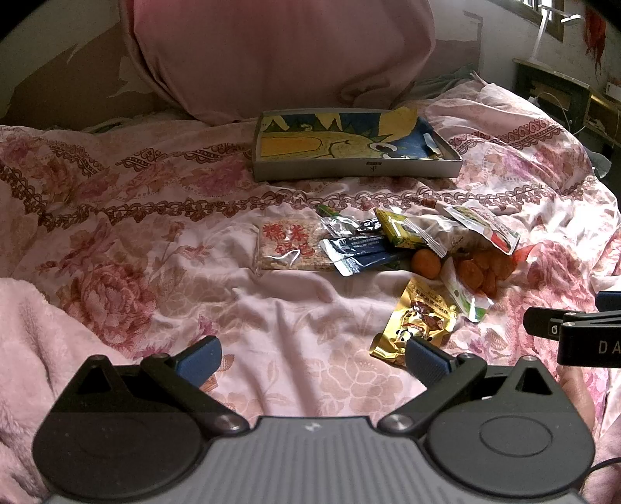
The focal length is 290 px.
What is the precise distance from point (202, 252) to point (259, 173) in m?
0.179

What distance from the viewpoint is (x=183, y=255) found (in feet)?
0.953

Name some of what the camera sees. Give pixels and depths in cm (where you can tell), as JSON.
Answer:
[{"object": "large pink pillow", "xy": [283, 54], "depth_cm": 62.9}, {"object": "gold pouch", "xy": [415, 323], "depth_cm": 25.3}, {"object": "dark blue sachet", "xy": [361, 250], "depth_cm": 28.4}, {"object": "clear rice-cracker pack", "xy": [289, 245]}, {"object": "flat grey tray", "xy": [356, 168], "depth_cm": 42.4}, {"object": "fuzzy pink blanket", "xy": [34, 349]}]

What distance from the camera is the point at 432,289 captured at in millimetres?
291

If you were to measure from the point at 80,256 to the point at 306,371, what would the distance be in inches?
13.57

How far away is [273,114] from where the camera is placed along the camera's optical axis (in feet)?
1.903

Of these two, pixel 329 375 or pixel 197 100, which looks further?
pixel 197 100

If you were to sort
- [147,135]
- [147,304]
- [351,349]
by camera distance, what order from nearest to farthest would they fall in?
[351,349], [147,304], [147,135]

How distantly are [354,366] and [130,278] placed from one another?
10.25 inches

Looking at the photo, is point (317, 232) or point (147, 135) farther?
point (147, 135)

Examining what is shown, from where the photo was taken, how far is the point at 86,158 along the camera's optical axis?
450mm

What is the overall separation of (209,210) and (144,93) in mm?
682

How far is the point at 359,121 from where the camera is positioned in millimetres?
588

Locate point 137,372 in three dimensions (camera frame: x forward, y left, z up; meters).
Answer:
(0.080, 0.060, -0.035)

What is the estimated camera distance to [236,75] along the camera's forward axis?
2.120ft

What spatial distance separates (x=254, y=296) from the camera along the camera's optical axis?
0.922 feet

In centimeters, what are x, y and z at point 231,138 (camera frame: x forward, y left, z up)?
(53.0, 16.8, 26.7)

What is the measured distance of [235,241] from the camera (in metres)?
0.313
